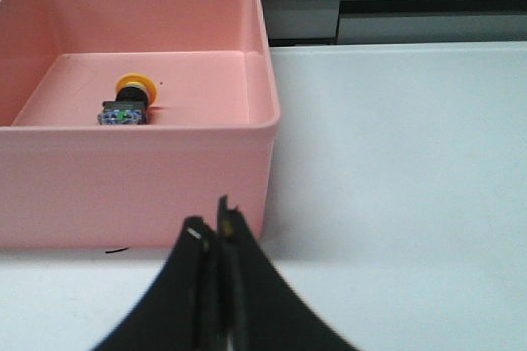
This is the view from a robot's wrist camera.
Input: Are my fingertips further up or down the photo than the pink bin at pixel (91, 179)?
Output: down
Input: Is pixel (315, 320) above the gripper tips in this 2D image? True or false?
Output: false
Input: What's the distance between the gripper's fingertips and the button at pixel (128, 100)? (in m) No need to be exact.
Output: 0.33
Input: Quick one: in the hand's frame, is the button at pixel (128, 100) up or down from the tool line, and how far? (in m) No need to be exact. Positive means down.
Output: 0.07
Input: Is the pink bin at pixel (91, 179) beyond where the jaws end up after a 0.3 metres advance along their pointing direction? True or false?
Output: false
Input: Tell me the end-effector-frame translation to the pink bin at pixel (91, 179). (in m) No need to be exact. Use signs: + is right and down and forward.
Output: [-0.07, 0.06, 0.16]
